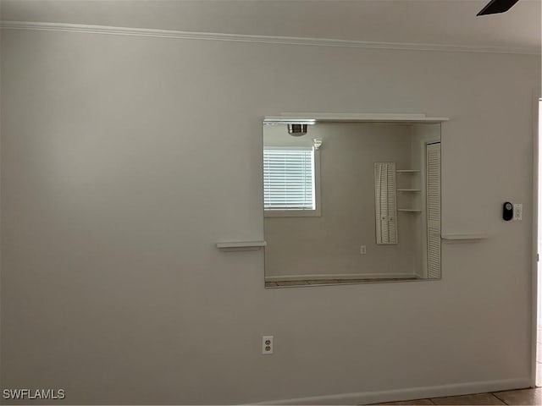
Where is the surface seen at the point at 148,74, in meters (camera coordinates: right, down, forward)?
(-0.68, -0.71, 2.86)

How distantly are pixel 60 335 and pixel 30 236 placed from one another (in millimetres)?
557

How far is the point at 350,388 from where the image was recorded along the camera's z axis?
10.3 feet

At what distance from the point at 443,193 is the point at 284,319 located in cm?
127

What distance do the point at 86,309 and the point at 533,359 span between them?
2852mm

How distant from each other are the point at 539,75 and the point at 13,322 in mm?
3485

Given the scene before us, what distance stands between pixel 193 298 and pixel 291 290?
22.8 inches

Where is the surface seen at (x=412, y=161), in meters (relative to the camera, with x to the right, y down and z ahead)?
(0.88, -0.25, 3.21)

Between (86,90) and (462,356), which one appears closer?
(86,90)

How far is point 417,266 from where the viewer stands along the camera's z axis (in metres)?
3.24

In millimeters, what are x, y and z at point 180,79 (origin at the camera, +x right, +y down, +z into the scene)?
(-505, -691, 2904)

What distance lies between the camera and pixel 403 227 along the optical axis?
3.22m

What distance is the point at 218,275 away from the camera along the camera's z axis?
2.97 metres

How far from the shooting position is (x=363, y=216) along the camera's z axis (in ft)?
10.4

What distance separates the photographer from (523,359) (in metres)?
3.42

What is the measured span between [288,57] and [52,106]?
52.7 inches

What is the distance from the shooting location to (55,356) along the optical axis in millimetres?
2793

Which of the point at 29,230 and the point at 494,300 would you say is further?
the point at 494,300

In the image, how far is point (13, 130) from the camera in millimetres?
2705

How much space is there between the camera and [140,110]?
2857 millimetres
